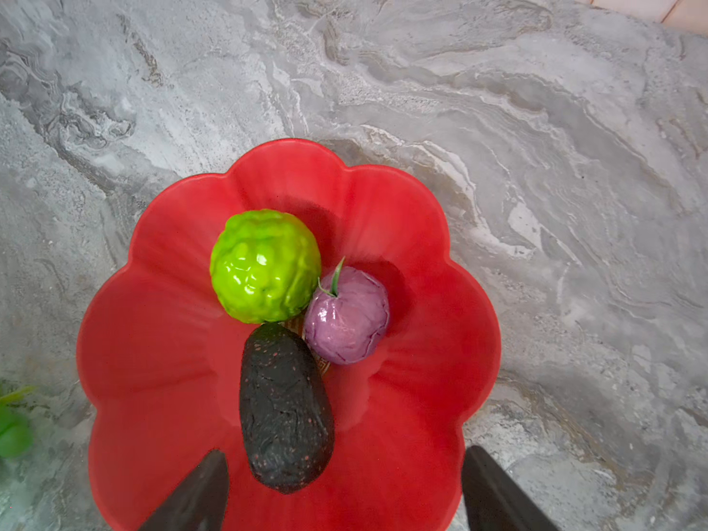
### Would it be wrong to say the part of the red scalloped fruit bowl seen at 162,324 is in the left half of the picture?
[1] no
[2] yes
1

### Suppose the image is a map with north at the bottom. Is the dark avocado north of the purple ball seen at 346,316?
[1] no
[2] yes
2

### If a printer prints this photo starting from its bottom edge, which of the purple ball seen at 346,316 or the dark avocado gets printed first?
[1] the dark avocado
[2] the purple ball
1

